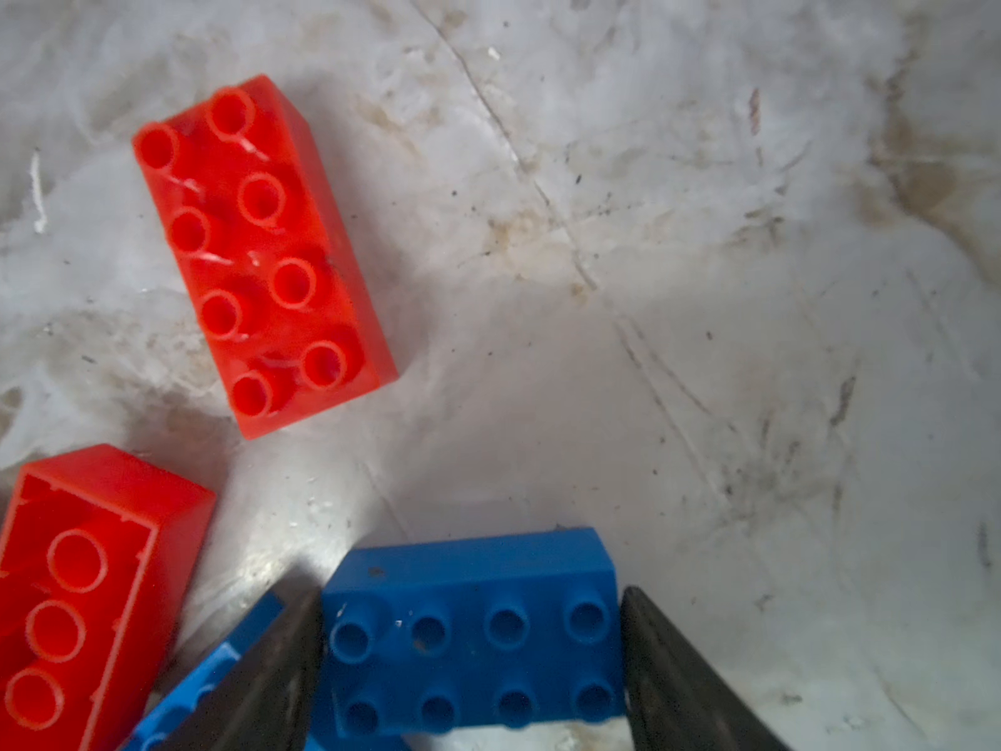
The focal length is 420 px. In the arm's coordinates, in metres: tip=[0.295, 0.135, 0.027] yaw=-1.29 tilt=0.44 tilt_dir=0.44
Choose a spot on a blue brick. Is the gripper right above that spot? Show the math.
Blue brick: pixel (474, 629)
Where the gripper would land: (466, 612)
Gap right in the image ~ 0.003 m
Gap up in the image ~ 0.002 m
Image right, in the arm's axes = (cos(yaw), sin(yaw)) = (cos(-1.29), sin(-1.29)) = (0.277, -0.961)
Image up, in the arm's axes = (-sin(yaw), cos(yaw)) = (0.961, 0.277)
Move = gap right * image right + gap up * image up = 0.003 * (0.277, -0.961) + 0.002 * (0.961, 0.277) = (0.003, -0.002) m
New position = tip + move = (0.295, 0.135) + (0.003, -0.002) = (0.298, 0.133) m
Length of the move = sqrt(0.003**2 + (-0.002)**2) = 0.004 m
Lined up (within 0.02 m)? 0.004 < 0.02, so yes
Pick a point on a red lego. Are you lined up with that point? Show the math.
Red lego: pixel (232, 165)
Where the gripper would land: (466, 612)
Gap right in the image ~ -0.048 m
Gap up in the image ~ 0.091 m
Image right, in the arm's axes = (cos(yaw), sin(yaw)) = (cos(-1.29), sin(-1.29)) = (0.277, -0.961)
Image up, in the arm's axes = (-sin(yaw), cos(yaw)) = (0.961, 0.277)
Move = gap right * image right + gap up * image up = -0.048 * (0.277, -0.961) + 0.091 * (0.961, 0.277) = (0.074, 0.071) m
New position = tip + move = (0.295, 0.135) + (0.074, 0.071) = (0.369, 0.206) m
Length of the move = sqrt(0.074**2 + 0.071**2) = 0.103 m
Lined up (within 0.02 m)? 0.103 >= 0.02, so no
